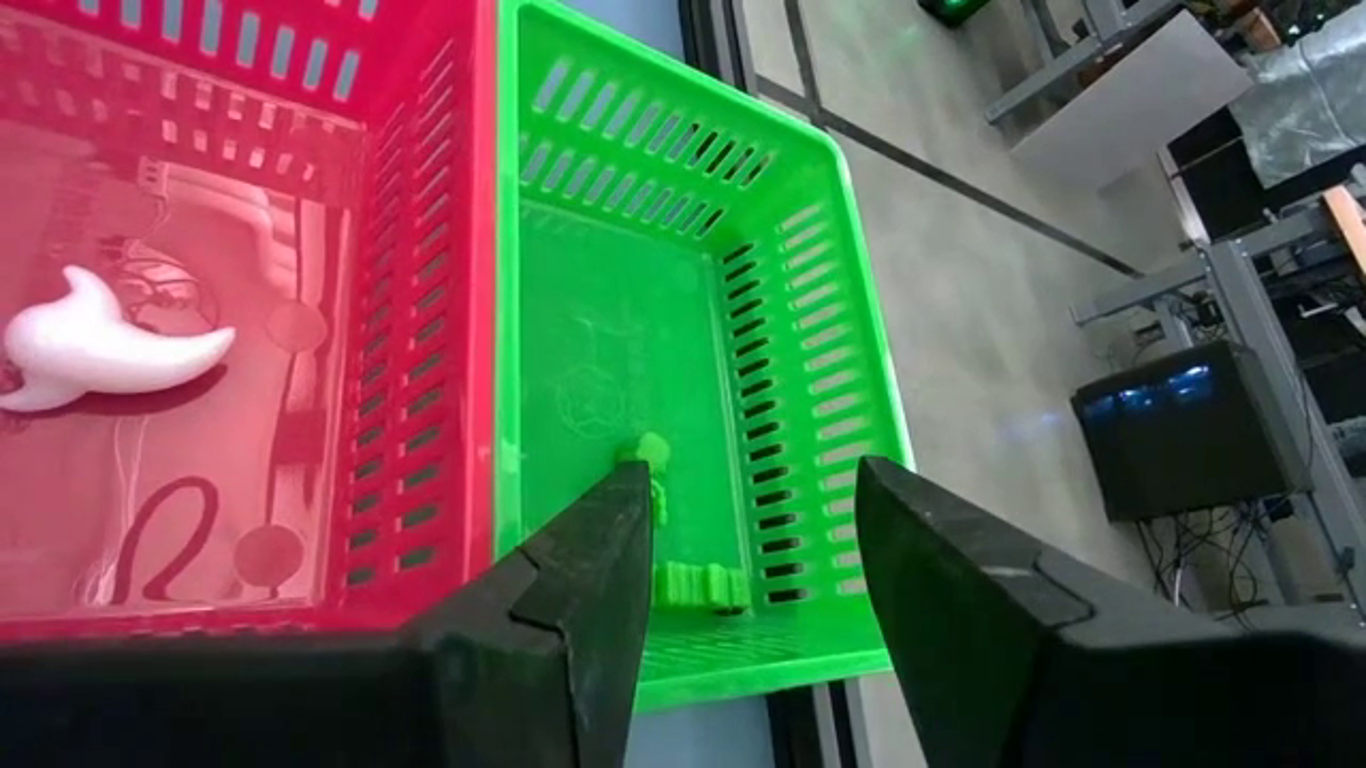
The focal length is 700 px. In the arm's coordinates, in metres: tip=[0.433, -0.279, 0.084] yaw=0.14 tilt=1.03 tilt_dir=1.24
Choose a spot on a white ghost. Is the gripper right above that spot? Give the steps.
White ghost: pixel (105, 348)
Spot straight below the gripper: (522, 591)
Offset right in the image ≈ -0.091 m
Offset up in the image ≈ 0.029 m
Image right, in the arm's axes = (cos(yaw), sin(yaw)) = (cos(0.14), sin(0.14)) = (0.990, 0.140)
Image up, in the arm's axes = (-sin(yaw), cos(yaw)) = (-0.140, 0.990)
Move = offset right * image right + offset up * image up = -0.091 * (0.990, 0.140) + 0.029 * (-0.140, 0.990) = (-0.094, 0.016) m
Target = tip + move = (0.433, -0.279) + (-0.094, 0.016) = (0.339, -0.263) m
Length of the move = sqrt((-0.094)^2 + 0.016^2) = 0.095 m
Lined up (within 0.02 m)? 0.095 >= 0.02, so no
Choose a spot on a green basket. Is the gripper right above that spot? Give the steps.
Green basket: pixel (812, 254)
Spot straight below the gripper: (522, 591)
Offset right in the image ≈ 0.062 m
Offset up in the image ≈ 0.103 m
Image right, in the arm's axes = (cos(yaw), sin(yaw)) = (cos(0.14), sin(0.14)) = (0.990, 0.140)
Image up, in the arm's axes = (-sin(yaw), cos(yaw)) = (-0.140, 0.990)
Move = offset right * image right + offset up * image up = 0.062 * (0.990, 0.140) + 0.103 * (-0.140, 0.990) = (0.047, 0.111) m
Target = tip + move = (0.433, -0.279) + (0.047, 0.111) = (0.480, -0.168) m
Length of the move = sqrt(0.047^2 + 0.111^2) = 0.121 m
Lined up (within 0.02 m)? 0.121 >= 0.02, so no
